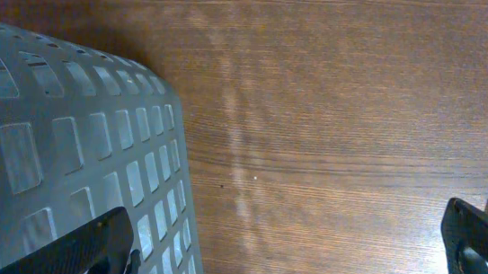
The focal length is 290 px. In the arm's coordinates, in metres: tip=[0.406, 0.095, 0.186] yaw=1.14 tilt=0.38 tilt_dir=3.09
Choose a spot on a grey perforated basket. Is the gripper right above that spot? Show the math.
Grey perforated basket: pixel (91, 157)
Going straight down, the gripper lands at: (307, 133)
Gap right in the picture ≈ -0.105 m
Gap up in the picture ≈ 0.007 m (as if seen from straight overhead; perspective puts the point's pixel below the landing spot)
Picture right, in the arm's axes = (cos(yaw), sin(yaw)) = (cos(1.14), sin(1.14)) = (0.418, 0.909)
Picture up, in the arm's axes = (-sin(yaw), cos(yaw)) = (-0.909, 0.418)
Move = gap right × picture right + gap up × picture up = -0.105 × (0.418, 0.909) + 0.007 × (-0.909, 0.418) = (-0.050, -0.093) m
Goal = tip + move = (0.406, 0.095) + (-0.050, -0.093) = (0.356, 0.002) m
Distance to move = √((-0.050)² + (-0.093)²) = 0.106 m
Lined up (within 0.02 m)? 0.106 ≥ 0.02, so no
